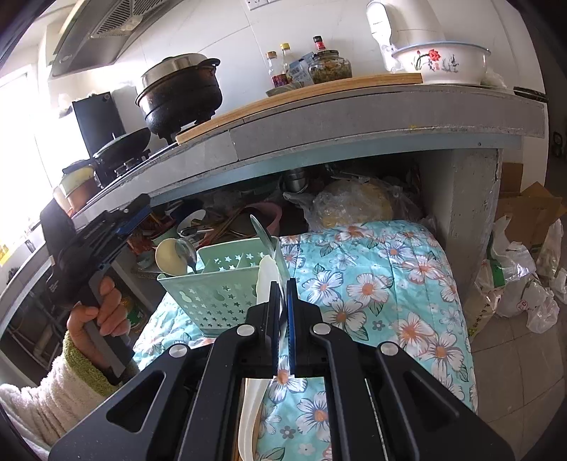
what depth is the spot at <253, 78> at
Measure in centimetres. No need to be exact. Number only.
72

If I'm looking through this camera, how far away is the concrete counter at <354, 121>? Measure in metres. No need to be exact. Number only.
0.26

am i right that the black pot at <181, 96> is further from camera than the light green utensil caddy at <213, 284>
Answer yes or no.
Yes

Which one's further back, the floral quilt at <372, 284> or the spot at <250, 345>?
floral quilt at <372, 284>

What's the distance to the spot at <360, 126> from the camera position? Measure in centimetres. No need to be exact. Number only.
27

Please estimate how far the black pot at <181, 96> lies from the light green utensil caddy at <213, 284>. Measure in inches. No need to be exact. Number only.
21

